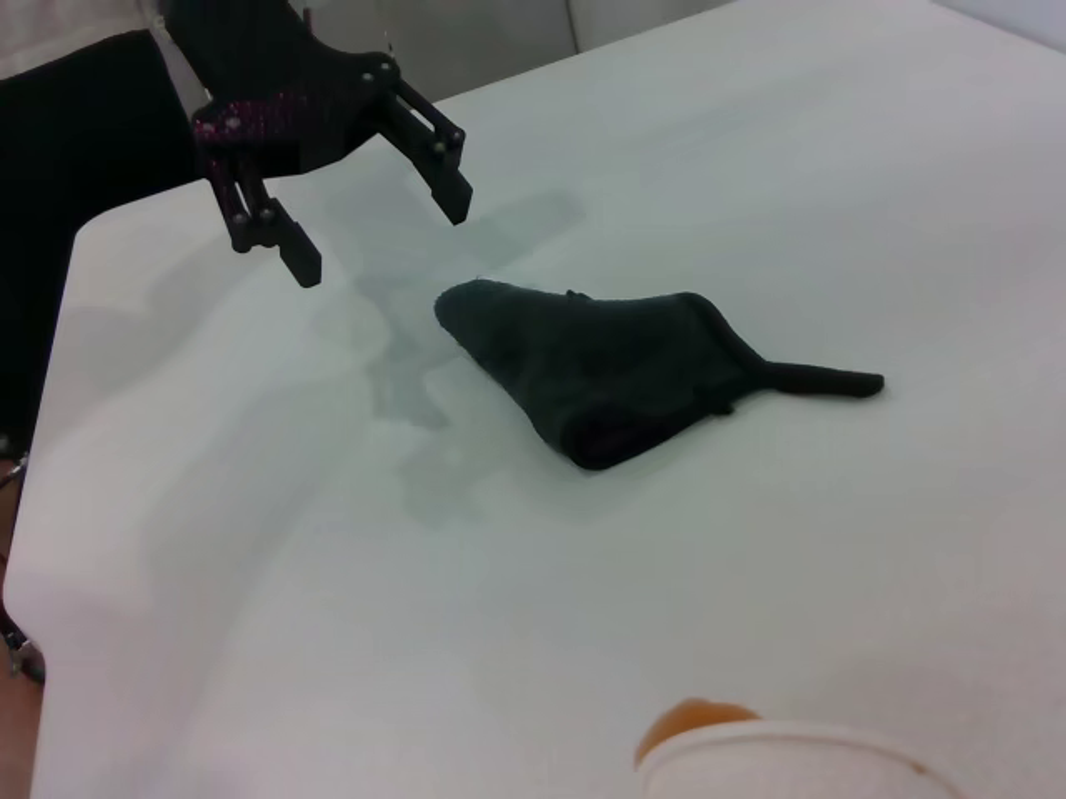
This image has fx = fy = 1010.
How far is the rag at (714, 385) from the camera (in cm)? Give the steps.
True size ~ 15.4 cm
Opposite edges: (487, 371), (870, 396)
Size in pixels = sqrt((870 - 487)**2 + (396 - 371)**2) = 384 px
Depth = focal length * true size / size in pixels = 1010 * 15.4 / 384 = 40.5 cm
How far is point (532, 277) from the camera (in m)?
0.51
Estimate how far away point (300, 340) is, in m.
0.51
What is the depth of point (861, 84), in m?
0.59
